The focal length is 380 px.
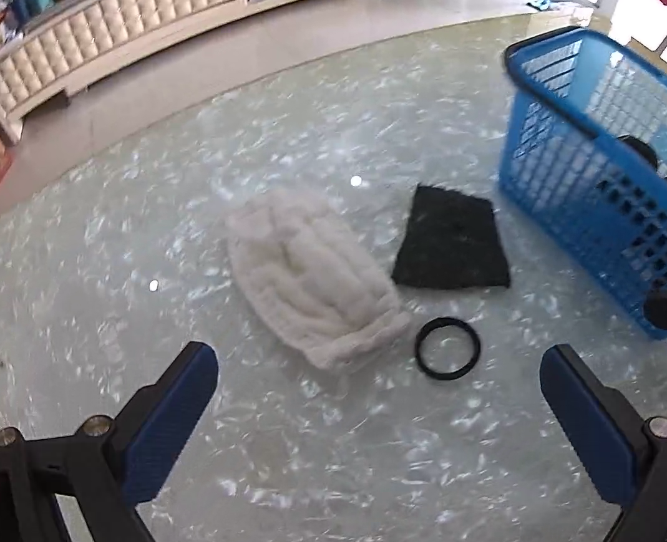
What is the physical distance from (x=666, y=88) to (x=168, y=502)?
52.6 cm

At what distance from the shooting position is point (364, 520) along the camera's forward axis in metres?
0.21

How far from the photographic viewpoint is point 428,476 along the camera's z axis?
217mm

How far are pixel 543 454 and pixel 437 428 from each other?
0.08 metres

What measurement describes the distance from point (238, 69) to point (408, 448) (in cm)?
127.0

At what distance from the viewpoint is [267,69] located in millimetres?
1134

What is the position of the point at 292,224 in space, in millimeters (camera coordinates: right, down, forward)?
(-30, -34, 283)

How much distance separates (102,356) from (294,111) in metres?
0.30

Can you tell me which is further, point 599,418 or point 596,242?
point 596,242

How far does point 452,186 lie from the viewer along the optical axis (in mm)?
323

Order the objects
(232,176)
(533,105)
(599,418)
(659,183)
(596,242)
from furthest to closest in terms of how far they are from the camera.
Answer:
(232,176) → (596,242) → (533,105) → (659,183) → (599,418)

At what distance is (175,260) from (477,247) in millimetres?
246

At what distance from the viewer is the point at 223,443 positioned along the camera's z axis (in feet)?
0.77

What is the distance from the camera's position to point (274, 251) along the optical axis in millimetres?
279

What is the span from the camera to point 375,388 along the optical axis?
0.813ft

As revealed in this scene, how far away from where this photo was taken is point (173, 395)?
0.282 feet

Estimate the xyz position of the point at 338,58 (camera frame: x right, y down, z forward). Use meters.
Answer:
(0.001, -0.263, 0.425)

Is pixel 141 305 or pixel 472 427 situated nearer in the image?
pixel 472 427

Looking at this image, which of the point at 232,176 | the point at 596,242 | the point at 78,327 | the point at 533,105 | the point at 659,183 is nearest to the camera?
the point at 659,183

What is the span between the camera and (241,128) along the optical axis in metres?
0.37

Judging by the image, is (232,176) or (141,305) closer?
(141,305)

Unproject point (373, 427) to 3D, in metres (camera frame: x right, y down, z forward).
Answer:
(0.024, 0.103, 0.236)

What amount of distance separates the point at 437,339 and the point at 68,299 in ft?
1.05
